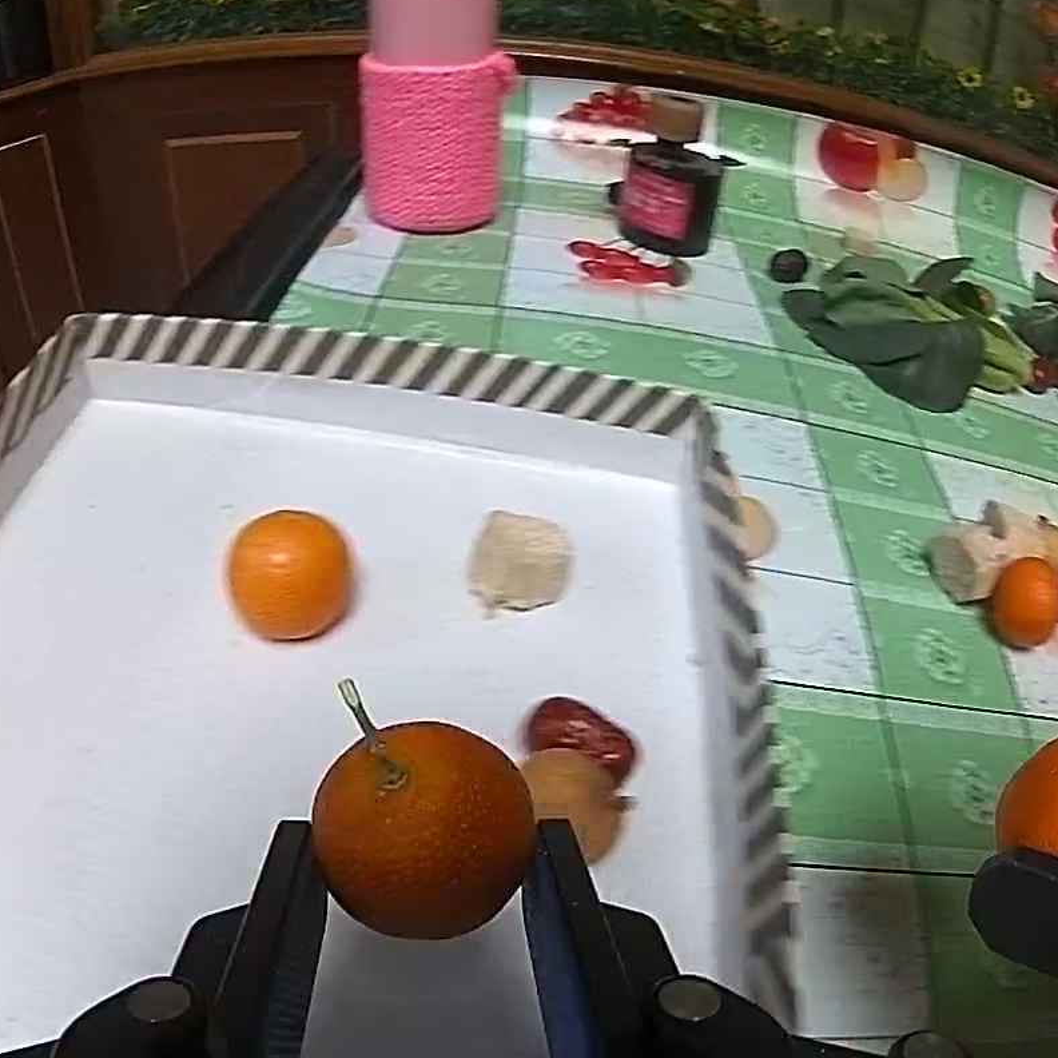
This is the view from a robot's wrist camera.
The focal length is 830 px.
Question: From the viewpoint of someone looking back toward the camera, is the orange @ (x=286, y=572) on their right or left?
Answer: right

Question: If the goal is to get the white tray @ (x=63, y=766) nearer the photo's vertical midline, should I tap its right or left side?
Answer: left

